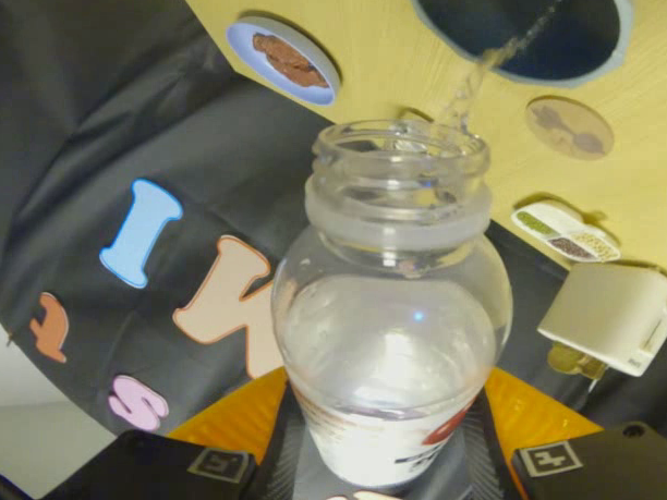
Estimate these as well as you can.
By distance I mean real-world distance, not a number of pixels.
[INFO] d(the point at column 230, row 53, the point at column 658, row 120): 706 mm
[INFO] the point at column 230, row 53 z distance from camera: 589 mm
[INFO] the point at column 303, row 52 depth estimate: 364 mm
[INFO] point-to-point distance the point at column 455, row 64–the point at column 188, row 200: 749 mm
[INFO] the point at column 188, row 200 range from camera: 842 mm
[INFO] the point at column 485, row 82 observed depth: 262 mm
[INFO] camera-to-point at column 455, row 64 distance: 264 mm
